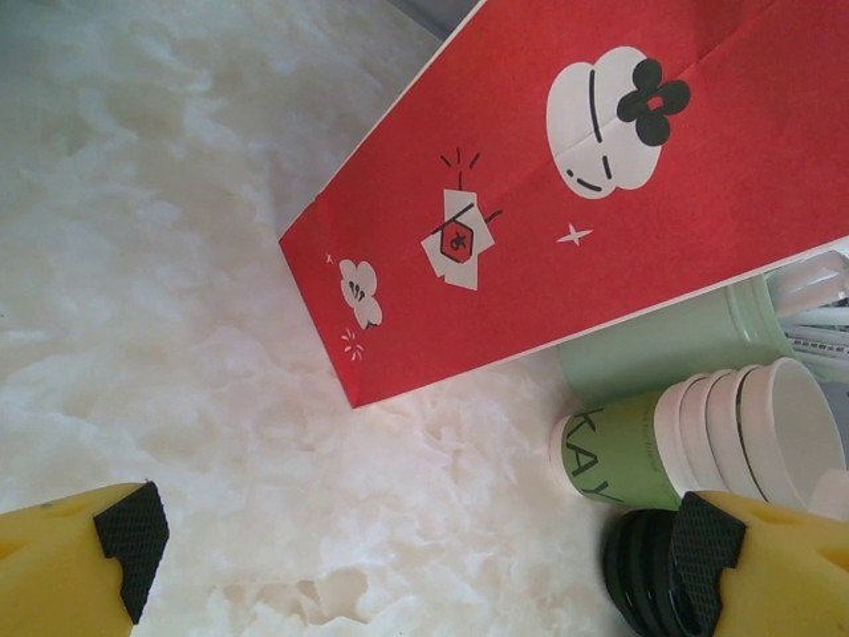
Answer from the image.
Should a rope on the green cup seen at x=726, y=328 be pulled leftwards to centre it in the frame?
(A) no (B) yes
Answer:
B
Placing a thin print of this photo face up on a lightbox and looking down, which side would the red bag seen at x=590, y=165 appear on: right or left?
(A) left (B) right
Answer:
B
For a grab at the centre of this view, which way should the robot correct to get the green cup, right or left?
(A) left (B) right
Answer:
B
Would it be wrong to say the part of the red bag seen at x=590, y=165 is in the right half of the picture?
(A) no (B) yes
Answer:
A
